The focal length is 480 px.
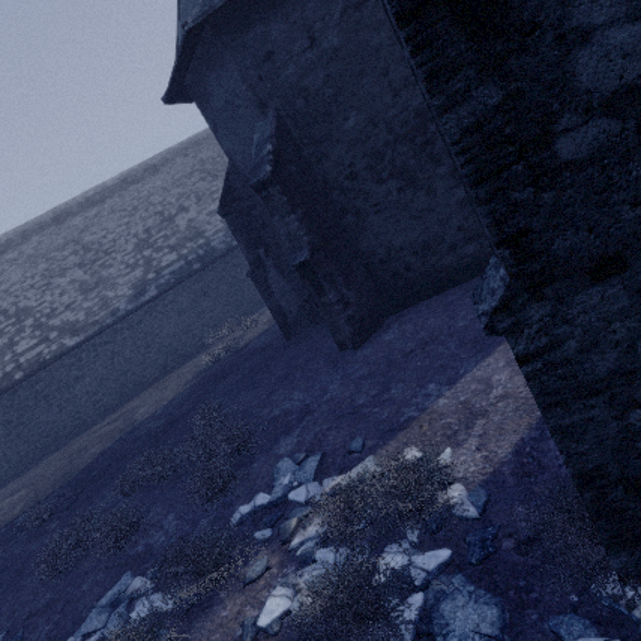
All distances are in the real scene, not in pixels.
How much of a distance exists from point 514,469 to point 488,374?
197 cm

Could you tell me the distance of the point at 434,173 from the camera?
387 inches

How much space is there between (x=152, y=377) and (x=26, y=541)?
9262 millimetres

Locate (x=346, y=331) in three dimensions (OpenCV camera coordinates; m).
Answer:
(0.48, 0.19, 10.25)

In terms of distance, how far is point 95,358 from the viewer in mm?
18135

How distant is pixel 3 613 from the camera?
25.6ft

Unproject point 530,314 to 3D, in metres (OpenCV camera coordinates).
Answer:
(1.21, -0.05, 2.97)

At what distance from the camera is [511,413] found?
5.92 metres

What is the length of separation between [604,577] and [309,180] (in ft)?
27.4

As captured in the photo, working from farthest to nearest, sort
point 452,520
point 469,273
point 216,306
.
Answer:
point 216,306, point 469,273, point 452,520

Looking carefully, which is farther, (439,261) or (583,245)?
(439,261)

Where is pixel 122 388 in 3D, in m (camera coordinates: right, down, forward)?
(-7.99, 2.66, 18.61)

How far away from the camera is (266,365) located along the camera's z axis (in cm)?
1267

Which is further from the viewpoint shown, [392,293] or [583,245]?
[392,293]

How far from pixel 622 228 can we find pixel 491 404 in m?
3.88

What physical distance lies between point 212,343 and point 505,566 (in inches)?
634

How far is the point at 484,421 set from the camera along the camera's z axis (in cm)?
605

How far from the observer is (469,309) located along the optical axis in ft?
30.1

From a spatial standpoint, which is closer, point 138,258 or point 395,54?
point 395,54

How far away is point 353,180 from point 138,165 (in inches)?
738

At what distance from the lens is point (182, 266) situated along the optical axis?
1981 centimetres

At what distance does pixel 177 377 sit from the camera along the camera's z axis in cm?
1699

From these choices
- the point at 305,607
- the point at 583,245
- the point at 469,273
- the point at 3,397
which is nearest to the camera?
the point at 583,245
